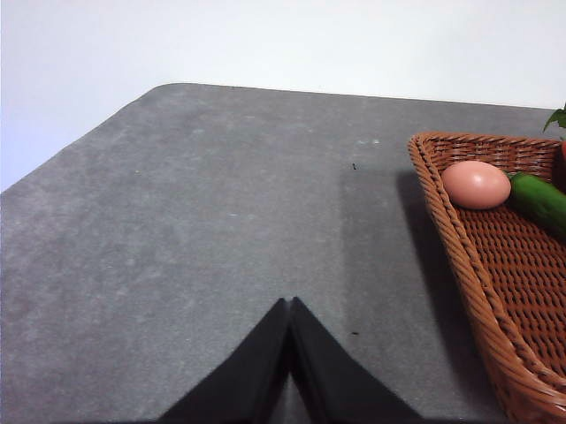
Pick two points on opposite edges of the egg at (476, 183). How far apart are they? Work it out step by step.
Physical size ≈ 4.4 cm
Opposite edges: (476, 161), (476, 208)
Size in the image = 208 − 161 = 47 px
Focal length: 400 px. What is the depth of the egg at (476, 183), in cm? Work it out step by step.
Distance = focal length × physical size ÷ size in the image = 400 × 4.4 ÷ 47 = 37.4 cm
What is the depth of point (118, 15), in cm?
67.0
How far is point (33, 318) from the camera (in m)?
0.267
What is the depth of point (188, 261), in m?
0.320
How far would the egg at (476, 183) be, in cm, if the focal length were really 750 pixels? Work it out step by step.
Distance = focal length × physical size ÷ size in the image = 750 × 4.4 ÷ 47 = 70.2 cm
